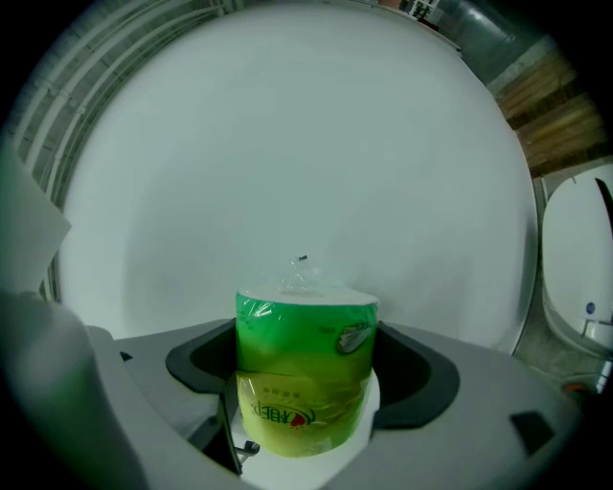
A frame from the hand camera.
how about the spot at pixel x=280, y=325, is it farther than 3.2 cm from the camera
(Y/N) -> Y.
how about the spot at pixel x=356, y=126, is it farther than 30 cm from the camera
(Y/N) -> N.
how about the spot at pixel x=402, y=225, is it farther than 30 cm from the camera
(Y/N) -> N.
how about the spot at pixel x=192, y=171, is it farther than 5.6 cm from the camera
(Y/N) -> Y.
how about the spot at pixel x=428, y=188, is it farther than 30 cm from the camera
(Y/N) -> N.
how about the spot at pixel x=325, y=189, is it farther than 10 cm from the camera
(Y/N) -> Y.
